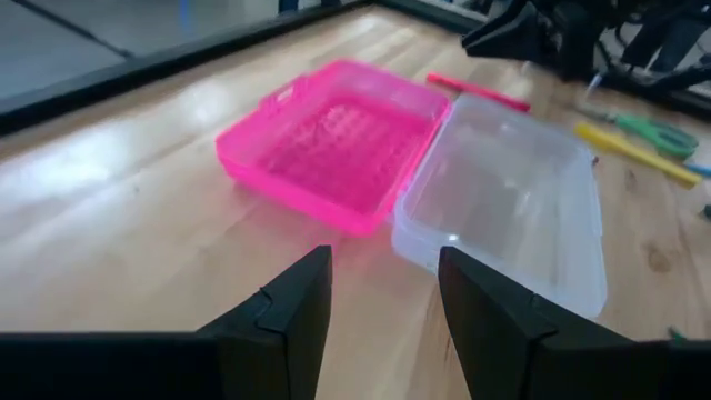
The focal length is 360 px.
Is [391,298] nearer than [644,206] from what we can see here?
Yes

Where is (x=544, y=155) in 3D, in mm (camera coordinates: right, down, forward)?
(185, -48, 355)

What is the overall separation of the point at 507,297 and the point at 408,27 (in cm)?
64.2

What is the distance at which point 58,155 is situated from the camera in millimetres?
259

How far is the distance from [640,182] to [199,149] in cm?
43.3

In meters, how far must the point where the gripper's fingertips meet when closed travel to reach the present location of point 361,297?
0.115

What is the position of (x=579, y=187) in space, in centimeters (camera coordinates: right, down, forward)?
(18.3, -1.3, 29.6)

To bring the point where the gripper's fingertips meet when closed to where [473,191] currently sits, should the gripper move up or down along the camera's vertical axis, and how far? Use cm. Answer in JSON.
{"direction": "up", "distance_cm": 2.9}

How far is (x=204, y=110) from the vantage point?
33.2cm

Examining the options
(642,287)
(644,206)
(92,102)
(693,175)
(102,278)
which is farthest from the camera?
(693,175)

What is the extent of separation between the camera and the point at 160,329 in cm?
18.4

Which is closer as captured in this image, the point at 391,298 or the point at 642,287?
the point at 391,298

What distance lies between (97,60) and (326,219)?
6.878 feet

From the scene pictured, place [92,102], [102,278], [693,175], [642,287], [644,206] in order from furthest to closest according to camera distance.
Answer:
[693,175]
[644,206]
[92,102]
[642,287]
[102,278]

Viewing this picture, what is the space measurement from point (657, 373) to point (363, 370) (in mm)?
167

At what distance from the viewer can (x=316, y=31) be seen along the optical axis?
1.738 ft

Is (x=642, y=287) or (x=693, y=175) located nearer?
(x=642, y=287)

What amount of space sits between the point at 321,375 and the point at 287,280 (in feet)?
0.402

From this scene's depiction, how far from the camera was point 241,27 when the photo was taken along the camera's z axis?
0.453m

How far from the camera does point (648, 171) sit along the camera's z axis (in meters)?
0.392

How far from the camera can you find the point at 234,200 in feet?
0.846

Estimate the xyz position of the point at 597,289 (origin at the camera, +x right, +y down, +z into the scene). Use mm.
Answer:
(138, 50, 206)

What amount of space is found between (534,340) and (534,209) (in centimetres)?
27.7

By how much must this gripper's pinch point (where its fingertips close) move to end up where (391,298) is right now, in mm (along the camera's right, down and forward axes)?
(10, 39, 112)

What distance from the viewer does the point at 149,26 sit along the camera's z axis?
215.1 cm

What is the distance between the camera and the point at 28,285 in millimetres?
189

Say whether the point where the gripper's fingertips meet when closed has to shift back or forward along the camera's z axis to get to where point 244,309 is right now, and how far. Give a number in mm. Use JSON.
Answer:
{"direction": "back", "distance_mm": 43}
